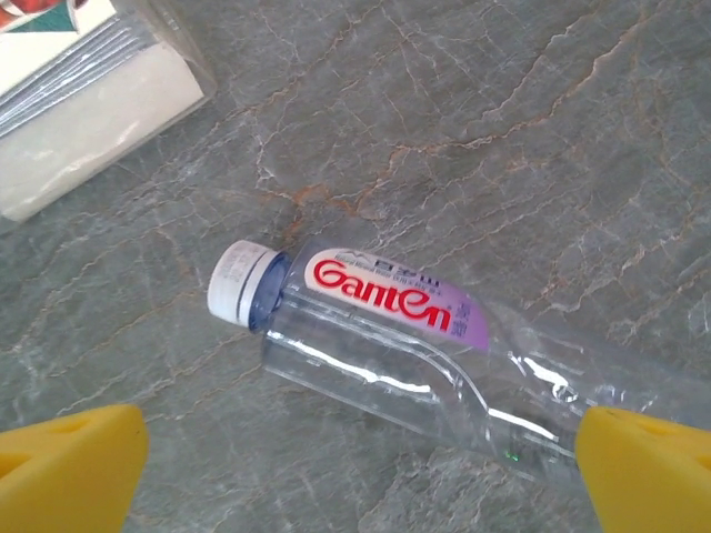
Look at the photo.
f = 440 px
Query: Suppose someone exchanges the positions of the bottle located at (361, 328) and the white cap located at (238, 272); where would the white cap located at (238, 272) sit relative to the bottle located at (361, 328) in the photo, right or left?
Result: right
Query: To have a horizontal scan of the image reach the white cap located at (238, 272) only after the bottle located at (361, 328), should it begin at the right or left edge?
Result: right
